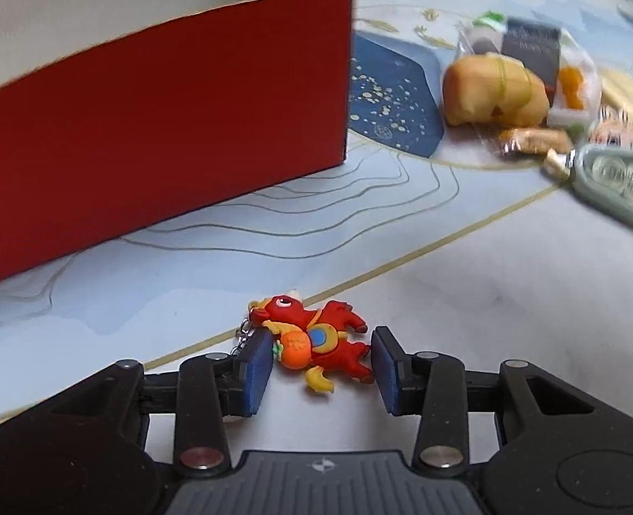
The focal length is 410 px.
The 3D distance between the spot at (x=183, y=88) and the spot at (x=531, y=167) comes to 20.8 cm.
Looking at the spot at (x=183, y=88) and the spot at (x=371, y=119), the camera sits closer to the spot at (x=183, y=88).
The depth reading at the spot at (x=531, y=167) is 23.0 cm.
